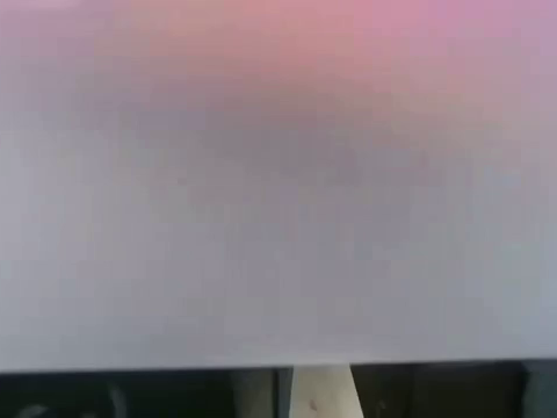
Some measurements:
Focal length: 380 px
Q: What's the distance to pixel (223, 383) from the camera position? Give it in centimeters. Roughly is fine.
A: 4 cm.
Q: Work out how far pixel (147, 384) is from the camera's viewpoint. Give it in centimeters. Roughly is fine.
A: 4 cm.
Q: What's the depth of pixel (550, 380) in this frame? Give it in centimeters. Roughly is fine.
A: 4 cm.
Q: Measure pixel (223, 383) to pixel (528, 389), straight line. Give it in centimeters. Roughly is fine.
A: 3 cm.
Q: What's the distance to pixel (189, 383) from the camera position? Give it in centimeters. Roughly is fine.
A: 4 cm.
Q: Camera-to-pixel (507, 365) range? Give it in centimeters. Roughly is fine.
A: 4 cm.
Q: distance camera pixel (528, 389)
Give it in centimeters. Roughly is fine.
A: 4 cm.
